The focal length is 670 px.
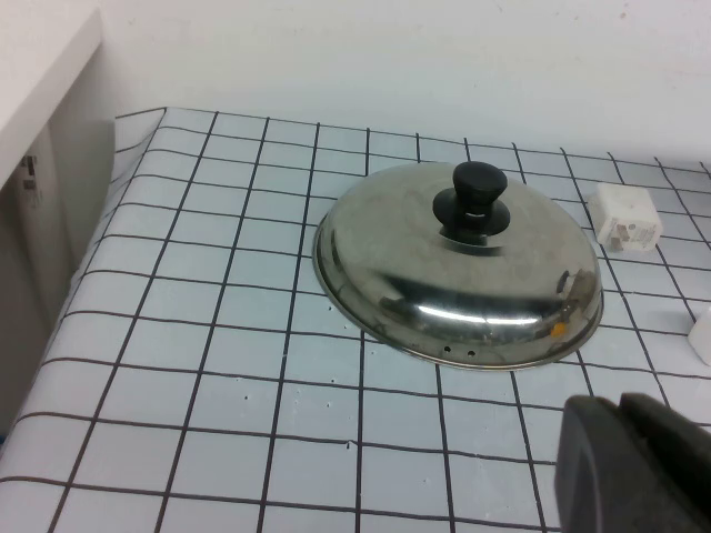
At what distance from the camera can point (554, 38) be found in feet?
2.140

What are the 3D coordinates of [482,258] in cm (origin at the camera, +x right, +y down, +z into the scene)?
(9.2, -1.2, 46.8)

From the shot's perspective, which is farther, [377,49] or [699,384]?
[377,49]

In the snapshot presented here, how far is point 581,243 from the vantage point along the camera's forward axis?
516 mm

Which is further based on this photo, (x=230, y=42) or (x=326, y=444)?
(x=230, y=42)

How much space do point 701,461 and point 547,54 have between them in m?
0.640

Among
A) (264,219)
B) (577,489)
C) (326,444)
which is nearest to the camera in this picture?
(577,489)

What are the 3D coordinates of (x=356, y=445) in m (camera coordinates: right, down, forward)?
(0.003, 0.097, 0.381)

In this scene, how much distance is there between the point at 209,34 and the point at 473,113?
0.907 ft

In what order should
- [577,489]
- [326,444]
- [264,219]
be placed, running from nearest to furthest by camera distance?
[577,489], [326,444], [264,219]

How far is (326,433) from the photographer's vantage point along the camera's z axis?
0.385m

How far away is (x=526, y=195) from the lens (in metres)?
0.560

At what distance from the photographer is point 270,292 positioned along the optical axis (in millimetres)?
478

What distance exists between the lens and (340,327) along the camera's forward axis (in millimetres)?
458

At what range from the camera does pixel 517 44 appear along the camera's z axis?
2.153ft

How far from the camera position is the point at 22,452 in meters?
0.352

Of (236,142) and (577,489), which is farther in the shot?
(236,142)

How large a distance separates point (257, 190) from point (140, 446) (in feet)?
0.915

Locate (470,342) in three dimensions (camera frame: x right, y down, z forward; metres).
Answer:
(0.078, 0.044, 0.439)

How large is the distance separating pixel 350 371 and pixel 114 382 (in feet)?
0.464

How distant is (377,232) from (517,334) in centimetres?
12.4

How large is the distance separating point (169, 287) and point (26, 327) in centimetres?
32.4

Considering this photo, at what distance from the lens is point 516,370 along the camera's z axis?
0.447 metres
